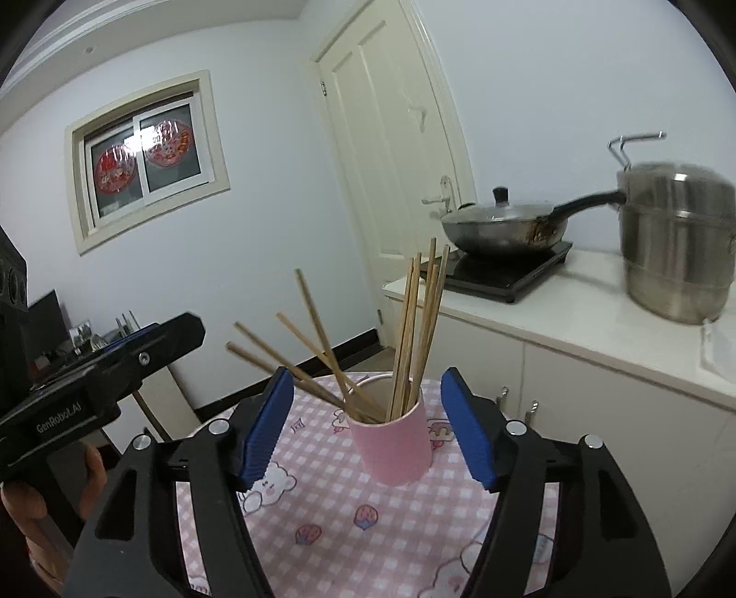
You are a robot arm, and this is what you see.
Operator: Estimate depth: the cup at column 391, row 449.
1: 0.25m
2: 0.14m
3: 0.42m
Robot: 1
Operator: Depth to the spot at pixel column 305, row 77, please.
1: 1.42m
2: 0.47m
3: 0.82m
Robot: 1
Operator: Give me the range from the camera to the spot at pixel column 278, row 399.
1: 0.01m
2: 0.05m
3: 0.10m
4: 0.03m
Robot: 3
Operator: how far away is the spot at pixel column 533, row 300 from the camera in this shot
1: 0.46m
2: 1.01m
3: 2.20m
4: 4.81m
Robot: 1
